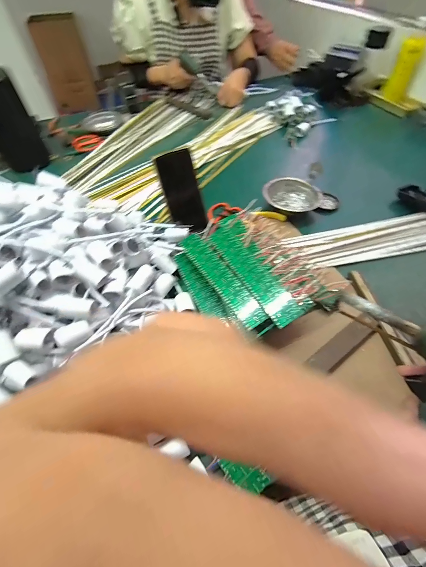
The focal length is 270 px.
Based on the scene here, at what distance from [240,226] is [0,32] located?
1.933 m

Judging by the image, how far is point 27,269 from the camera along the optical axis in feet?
1.282

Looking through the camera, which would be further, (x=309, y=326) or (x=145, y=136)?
(x=145, y=136)

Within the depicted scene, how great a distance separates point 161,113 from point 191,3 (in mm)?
293

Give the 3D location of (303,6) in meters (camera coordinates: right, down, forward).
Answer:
(0.377, -1.153, 1.111)

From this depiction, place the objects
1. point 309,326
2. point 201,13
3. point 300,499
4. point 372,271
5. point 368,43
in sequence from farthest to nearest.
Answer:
point 201,13, point 368,43, point 372,271, point 309,326, point 300,499

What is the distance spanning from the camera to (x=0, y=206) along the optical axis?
0.408 metres

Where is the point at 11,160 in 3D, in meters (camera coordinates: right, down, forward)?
(-0.530, -0.324, 0.704)

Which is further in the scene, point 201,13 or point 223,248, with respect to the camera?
point 201,13

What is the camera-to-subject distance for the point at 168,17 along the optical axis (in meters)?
0.906

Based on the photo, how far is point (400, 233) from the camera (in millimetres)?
537

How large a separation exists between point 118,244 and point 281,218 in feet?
1.155

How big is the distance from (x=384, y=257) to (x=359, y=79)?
71.2 cm

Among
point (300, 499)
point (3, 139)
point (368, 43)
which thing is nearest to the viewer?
point (300, 499)

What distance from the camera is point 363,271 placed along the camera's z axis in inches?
20.34

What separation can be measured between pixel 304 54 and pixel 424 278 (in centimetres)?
102.0

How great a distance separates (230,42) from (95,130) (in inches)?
24.46

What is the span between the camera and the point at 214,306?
0.429 meters

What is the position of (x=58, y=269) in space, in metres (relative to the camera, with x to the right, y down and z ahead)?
(-0.224, -0.020, 0.387)

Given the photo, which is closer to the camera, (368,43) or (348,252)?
(348,252)

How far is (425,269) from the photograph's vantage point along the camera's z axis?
493 millimetres

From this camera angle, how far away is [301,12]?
3.687 ft

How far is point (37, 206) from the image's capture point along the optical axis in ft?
1.324
